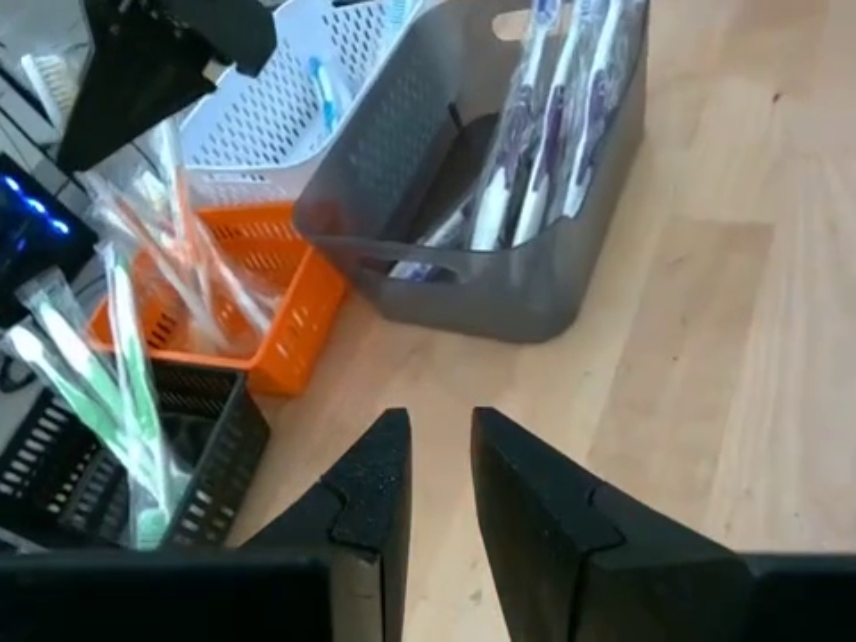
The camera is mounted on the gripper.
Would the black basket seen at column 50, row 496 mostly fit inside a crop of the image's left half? yes
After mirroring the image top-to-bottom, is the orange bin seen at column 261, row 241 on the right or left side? left
